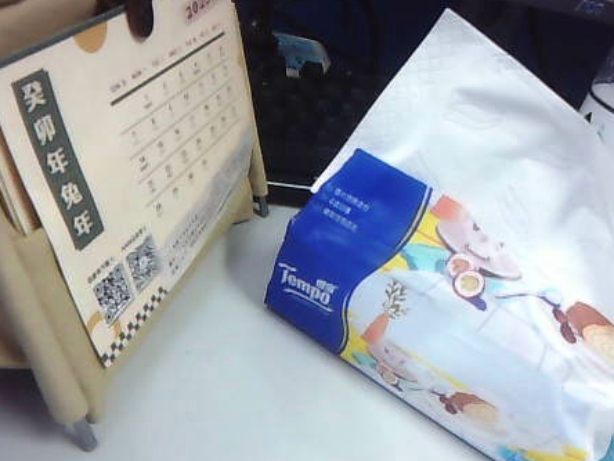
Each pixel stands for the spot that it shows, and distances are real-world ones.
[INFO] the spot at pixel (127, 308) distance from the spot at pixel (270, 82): 24.3 cm
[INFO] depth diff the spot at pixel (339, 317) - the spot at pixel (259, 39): -19.9 cm
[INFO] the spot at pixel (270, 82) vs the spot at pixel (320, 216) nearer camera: the spot at pixel (320, 216)
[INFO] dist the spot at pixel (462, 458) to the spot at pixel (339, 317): 8.3 cm
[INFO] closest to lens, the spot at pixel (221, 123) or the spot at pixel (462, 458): the spot at pixel (462, 458)
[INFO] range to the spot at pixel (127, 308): 25.5 cm
